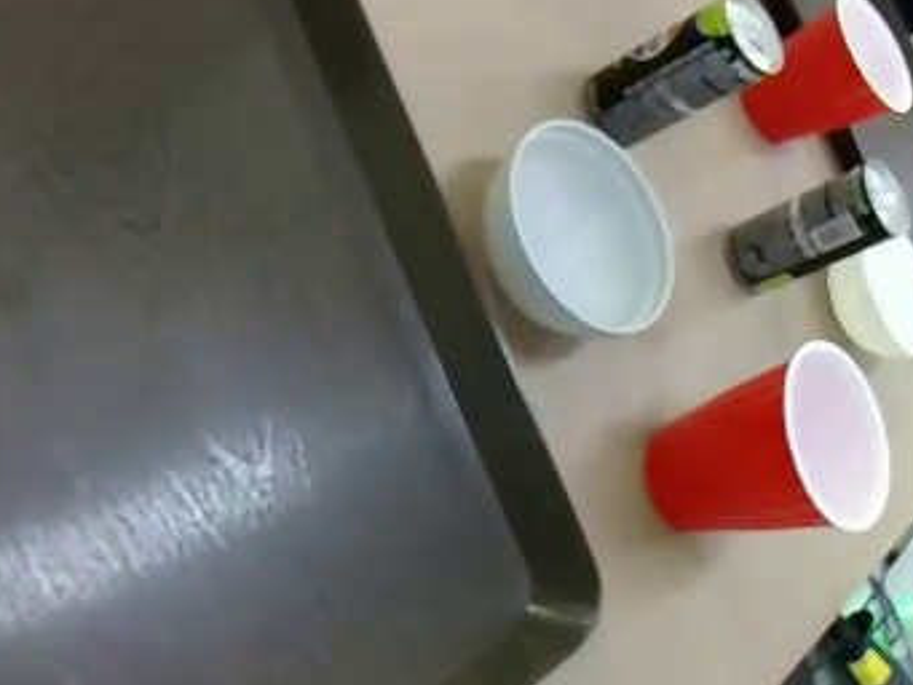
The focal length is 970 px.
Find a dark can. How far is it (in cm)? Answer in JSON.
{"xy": [726, 44], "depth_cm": 51.5}
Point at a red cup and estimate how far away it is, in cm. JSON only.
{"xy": [847, 76], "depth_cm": 65.0}
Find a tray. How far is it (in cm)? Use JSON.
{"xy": [199, 485], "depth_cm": 36.2}
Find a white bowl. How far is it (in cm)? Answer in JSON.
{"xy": [579, 236], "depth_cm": 51.9}
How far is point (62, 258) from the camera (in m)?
0.34
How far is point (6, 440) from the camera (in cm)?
30.5
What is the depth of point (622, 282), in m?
0.52
